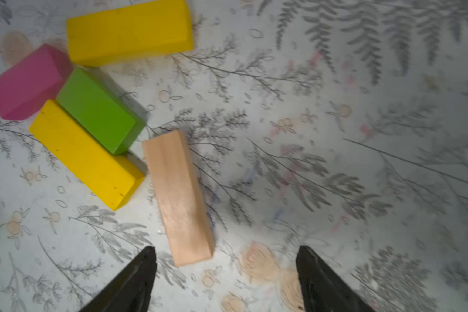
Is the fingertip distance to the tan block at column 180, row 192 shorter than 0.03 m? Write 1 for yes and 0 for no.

0

